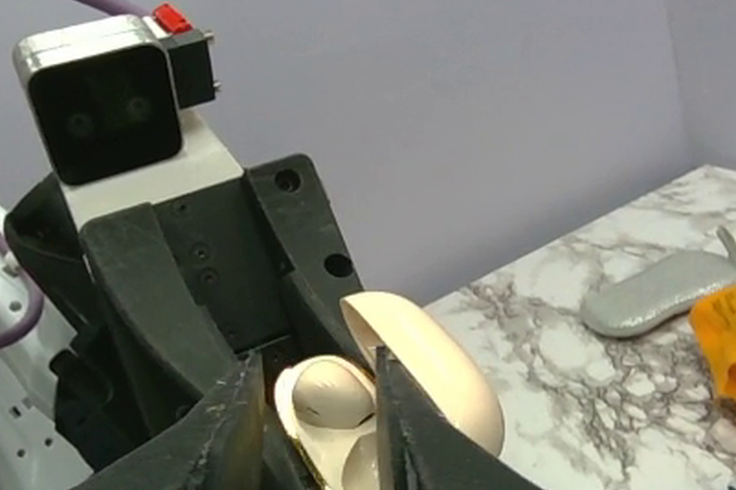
<question>How much lateral travel brings the tool tip in line with the cream-beige charging case at (336, 454) in m?</question>
<answer>right 0.004 metres</answer>
<question>whats the distance to the lid at (382, 318) from the gripper fingers
[m]</question>
<answer>0.018 metres</answer>
